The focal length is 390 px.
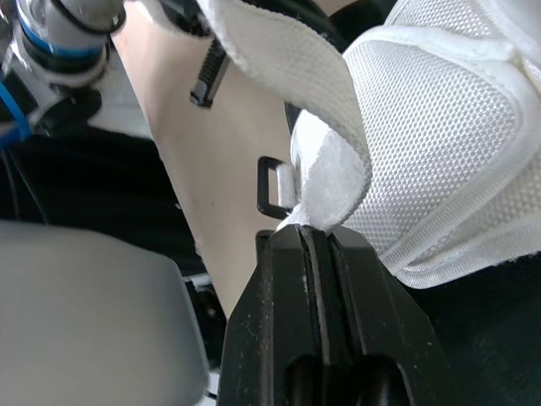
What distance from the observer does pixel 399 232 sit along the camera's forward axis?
115mm

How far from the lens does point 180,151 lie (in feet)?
1.145

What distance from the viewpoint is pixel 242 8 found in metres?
0.061

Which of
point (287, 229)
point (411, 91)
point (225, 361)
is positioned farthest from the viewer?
point (411, 91)

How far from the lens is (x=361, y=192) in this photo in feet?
0.246

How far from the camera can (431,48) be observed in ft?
0.406

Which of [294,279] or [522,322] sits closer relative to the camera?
[294,279]

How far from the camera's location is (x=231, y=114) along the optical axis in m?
0.284

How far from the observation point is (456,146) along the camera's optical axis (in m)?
0.105

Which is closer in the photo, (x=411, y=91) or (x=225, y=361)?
(x=225, y=361)

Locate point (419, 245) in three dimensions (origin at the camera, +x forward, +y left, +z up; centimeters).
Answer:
(11.2, -4.3, -1.2)

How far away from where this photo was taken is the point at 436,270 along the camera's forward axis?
11.4 centimetres

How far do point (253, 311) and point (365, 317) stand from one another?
18 mm

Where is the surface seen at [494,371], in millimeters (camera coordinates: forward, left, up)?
(139, -81, -61)

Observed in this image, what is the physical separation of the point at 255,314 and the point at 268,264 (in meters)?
0.011

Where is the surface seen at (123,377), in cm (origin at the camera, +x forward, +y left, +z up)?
(26.9, 10.1, -12.0)

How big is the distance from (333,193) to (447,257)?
5.1 centimetres

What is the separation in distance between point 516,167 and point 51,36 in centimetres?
28.3

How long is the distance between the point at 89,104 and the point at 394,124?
0.303m

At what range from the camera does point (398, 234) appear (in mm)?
115

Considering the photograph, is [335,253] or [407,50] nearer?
[335,253]

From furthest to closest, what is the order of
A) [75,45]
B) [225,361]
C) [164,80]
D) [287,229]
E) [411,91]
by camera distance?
[164,80] → [75,45] → [411,91] → [287,229] → [225,361]
